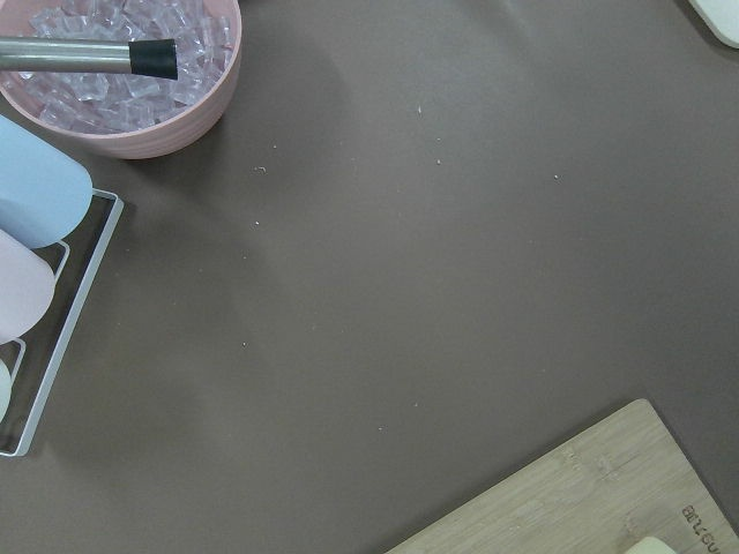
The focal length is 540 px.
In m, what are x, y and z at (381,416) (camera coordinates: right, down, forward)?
(0.009, 0.112, 0.442)

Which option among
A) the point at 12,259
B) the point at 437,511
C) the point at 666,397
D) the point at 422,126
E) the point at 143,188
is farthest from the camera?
the point at 422,126

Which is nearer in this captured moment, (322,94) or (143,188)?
(143,188)

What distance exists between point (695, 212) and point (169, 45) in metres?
0.500

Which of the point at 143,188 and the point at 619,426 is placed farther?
the point at 143,188

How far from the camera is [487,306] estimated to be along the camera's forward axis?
47.6 centimetres

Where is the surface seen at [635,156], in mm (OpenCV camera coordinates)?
(262, -122, 529)

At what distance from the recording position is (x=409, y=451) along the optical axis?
0.434 m

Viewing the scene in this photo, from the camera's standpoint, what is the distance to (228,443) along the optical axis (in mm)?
430

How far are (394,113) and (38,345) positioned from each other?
0.379 m

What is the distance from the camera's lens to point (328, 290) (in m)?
0.472

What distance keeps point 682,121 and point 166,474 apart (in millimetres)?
585

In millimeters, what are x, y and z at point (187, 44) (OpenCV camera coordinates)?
(-167, -215, 490)

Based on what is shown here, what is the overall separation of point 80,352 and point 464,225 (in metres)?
0.350

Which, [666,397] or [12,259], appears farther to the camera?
[666,397]

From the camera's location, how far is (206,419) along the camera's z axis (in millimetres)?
434

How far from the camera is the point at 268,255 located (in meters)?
0.479

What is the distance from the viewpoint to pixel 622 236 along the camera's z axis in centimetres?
50.3

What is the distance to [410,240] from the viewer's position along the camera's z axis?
49.0cm

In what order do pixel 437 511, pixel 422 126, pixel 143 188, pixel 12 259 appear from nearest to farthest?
pixel 12 259 < pixel 437 511 < pixel 143 188 < pixel 422 126

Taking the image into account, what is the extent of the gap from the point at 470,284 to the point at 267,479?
23.7cm

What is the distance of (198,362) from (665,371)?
0.401 m

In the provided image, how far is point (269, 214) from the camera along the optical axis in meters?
0.491
